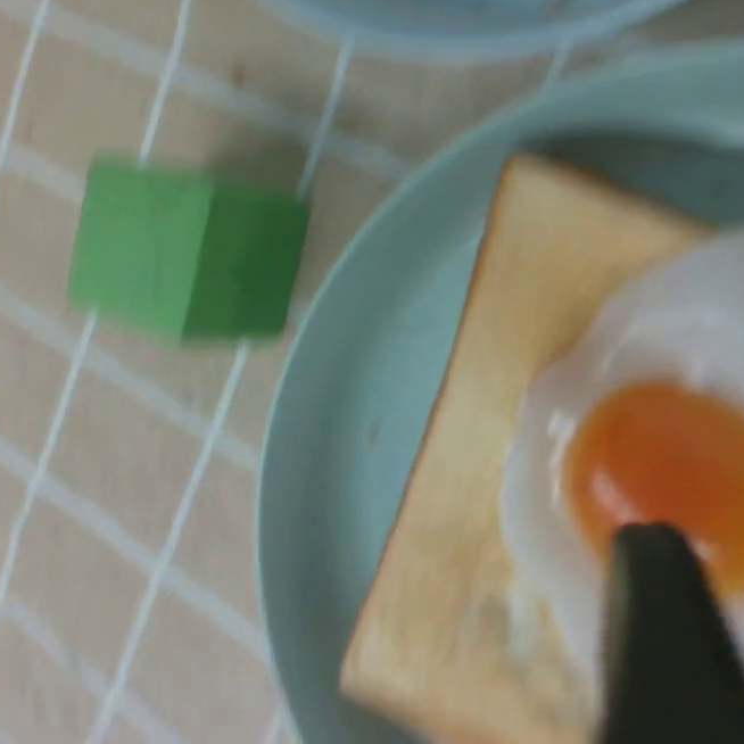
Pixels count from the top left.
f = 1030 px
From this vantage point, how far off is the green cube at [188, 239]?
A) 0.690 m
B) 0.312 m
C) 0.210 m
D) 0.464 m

C)

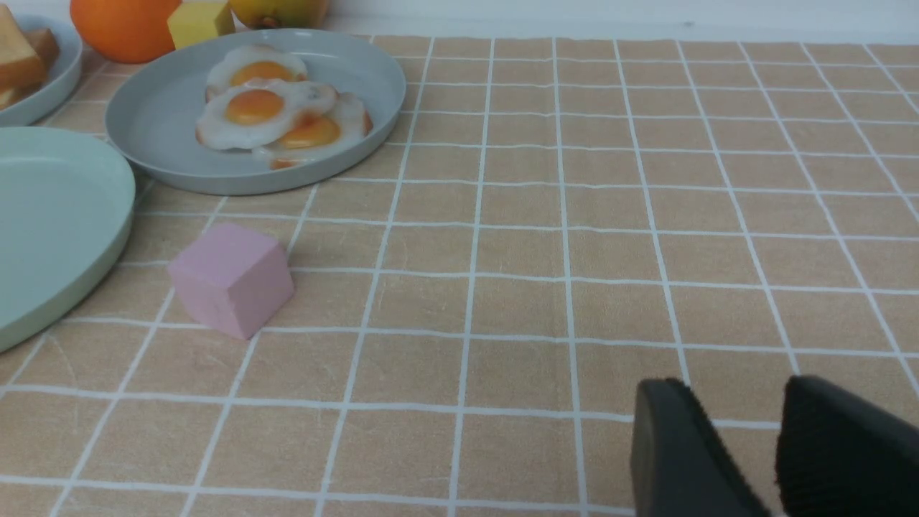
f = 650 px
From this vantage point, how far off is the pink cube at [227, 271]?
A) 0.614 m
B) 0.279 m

B)

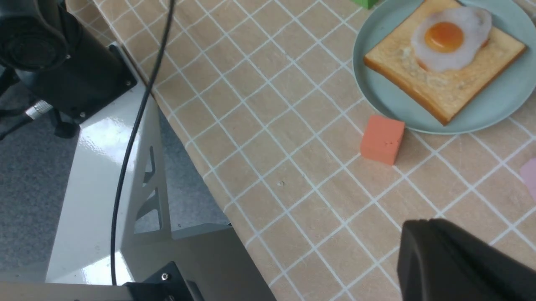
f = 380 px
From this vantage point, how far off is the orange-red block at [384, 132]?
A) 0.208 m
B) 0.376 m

B)

